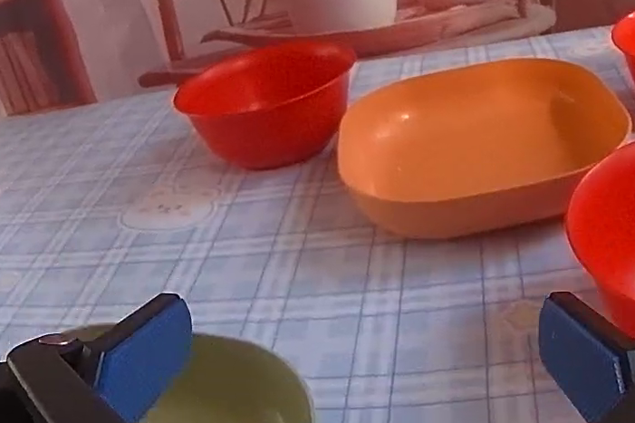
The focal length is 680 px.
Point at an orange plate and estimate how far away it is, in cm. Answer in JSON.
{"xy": [481, 146], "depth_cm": 37.8}
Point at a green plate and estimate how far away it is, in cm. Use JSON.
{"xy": [232, 418], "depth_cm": 21.4}
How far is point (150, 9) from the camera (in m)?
0.727
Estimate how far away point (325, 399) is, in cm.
23.8
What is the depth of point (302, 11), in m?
0.705
